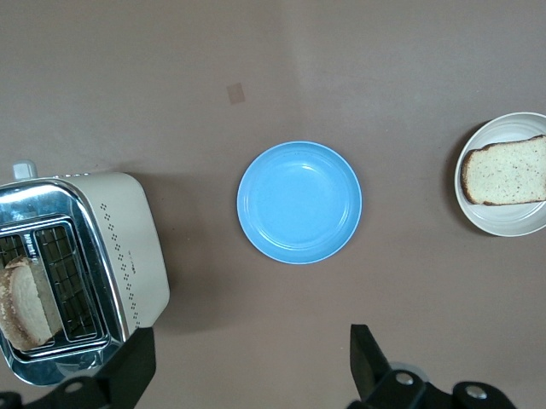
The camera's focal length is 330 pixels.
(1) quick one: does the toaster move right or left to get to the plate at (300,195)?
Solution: right
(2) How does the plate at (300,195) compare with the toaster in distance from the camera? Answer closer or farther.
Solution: farther
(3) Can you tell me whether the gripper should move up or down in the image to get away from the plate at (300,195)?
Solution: down
